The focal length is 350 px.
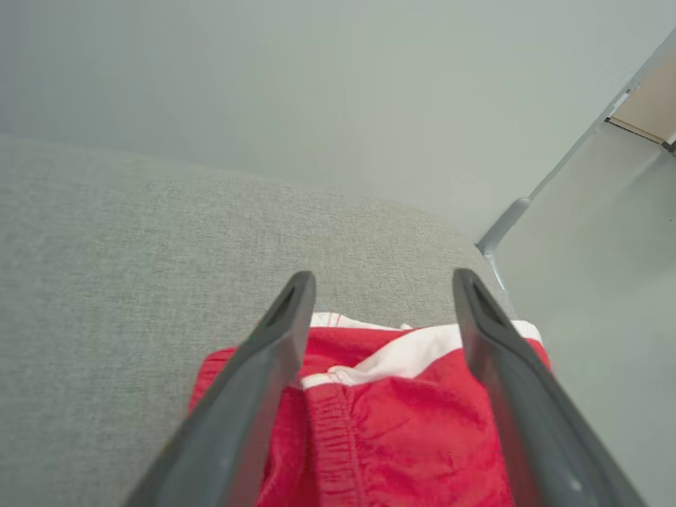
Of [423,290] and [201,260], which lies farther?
[423,290]

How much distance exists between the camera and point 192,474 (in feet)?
0.187

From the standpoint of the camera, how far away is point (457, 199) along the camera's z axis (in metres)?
0.719

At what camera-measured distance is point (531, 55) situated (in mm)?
502

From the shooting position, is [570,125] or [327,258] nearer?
[327,258]

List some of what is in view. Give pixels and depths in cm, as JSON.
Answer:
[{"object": "garment", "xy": [399, 437], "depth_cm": 13.9}]

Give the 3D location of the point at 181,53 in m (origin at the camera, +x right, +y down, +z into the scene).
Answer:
(-0.199, -0.254, 0.456)

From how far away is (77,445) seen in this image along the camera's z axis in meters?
0.140

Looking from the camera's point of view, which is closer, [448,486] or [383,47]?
[448,486]

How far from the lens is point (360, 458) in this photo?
0.436 feet

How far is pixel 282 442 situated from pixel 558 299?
118.9 centimetres

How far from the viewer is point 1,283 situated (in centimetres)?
17.1

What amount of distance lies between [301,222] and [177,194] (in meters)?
0.086

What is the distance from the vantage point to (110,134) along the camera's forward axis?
20.74 inches

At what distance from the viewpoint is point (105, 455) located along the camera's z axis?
0.463 ft

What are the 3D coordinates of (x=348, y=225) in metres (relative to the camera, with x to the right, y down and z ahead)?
(0.009, -0.022, 0.287)

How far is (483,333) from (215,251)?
18.0 cm

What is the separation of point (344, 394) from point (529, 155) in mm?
673
